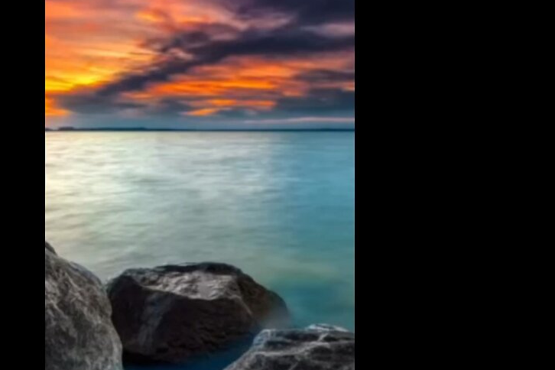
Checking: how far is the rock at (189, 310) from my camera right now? 3.71 meters
